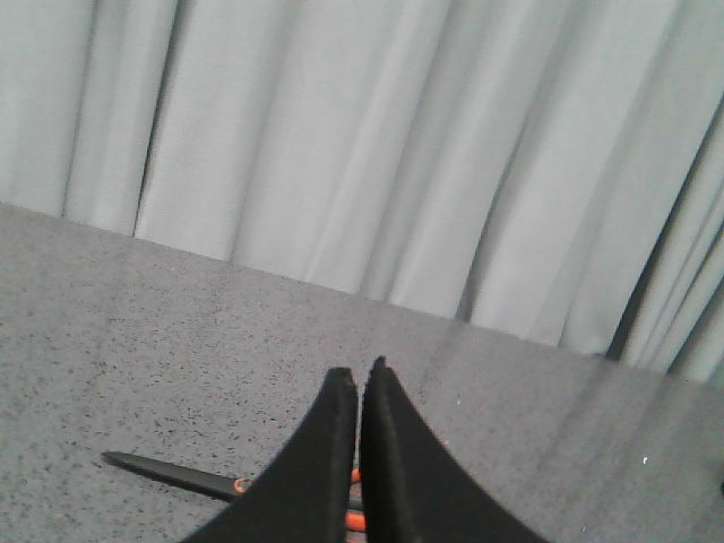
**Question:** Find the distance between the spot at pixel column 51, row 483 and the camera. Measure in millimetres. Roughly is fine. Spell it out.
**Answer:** Two hundred ninety-one millimetres.

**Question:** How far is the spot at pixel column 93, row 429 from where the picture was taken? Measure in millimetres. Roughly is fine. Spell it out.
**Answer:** Three hundred thirty-five millimetres.

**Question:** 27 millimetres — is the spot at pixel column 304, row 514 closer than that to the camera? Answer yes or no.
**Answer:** No.

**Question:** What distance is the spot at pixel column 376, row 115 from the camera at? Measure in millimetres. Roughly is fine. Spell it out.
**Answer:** Five hundred eighty-three millimetres.

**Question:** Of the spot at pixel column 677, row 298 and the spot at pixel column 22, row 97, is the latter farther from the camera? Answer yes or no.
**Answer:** No.

